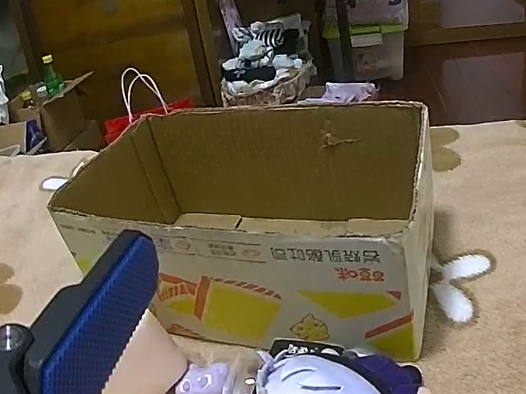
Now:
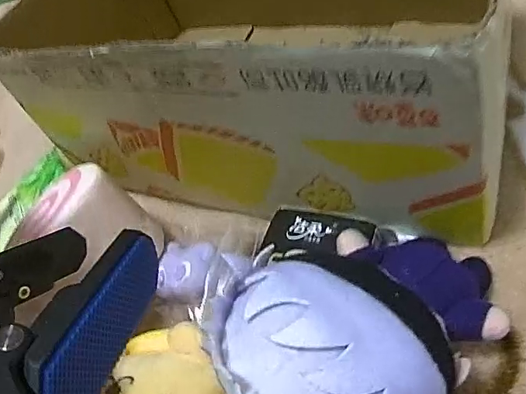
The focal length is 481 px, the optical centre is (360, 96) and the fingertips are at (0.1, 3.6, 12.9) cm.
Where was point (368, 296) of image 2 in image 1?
[348, 369]
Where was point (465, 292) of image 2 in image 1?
[405, 380]
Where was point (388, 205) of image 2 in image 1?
[351, 334]
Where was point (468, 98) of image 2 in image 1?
[400, 264]
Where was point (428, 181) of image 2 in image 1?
[377, 316]
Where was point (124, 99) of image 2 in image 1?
[176, 259]
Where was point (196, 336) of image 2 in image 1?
out of view
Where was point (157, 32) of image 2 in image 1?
[163, 212]
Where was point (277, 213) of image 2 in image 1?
[274, 343]
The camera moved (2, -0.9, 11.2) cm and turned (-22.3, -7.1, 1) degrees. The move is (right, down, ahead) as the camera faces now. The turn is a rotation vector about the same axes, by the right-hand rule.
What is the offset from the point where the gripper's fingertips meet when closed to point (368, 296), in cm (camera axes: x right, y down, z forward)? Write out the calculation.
In image 1: (348, 369)
Lens distortion: too large to triangulate
Estimated depth ≈ 11.6 cm
Right of the camera ≈ 0.2 cm
Down from the camera ≈ 5.2 cm
From the fingertips = (right, down, depth) - fingertips = (0.2, 5.2, 11.6) - (0.1, 3.6, 12.9) = (0.1, 1.6, -1.3) cm
Between the fingers? maybe
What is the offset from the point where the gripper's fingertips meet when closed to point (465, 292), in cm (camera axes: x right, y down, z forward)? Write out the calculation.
In image 1: (405, 380)
Lens distortion: too large to triangulate
Estimated depth ≈ 14.7 cm
Right of the camera ≈ 3.5 cm
Down from the camera ≈ 6.5 cm
From the fingertips = (right, down, depth) - fingertips = (3.5, 6.5, 14.7) - (0.1, 3.6, 12.9) = (3.4, 2.9, 1.8) cm
Between the fingers? no
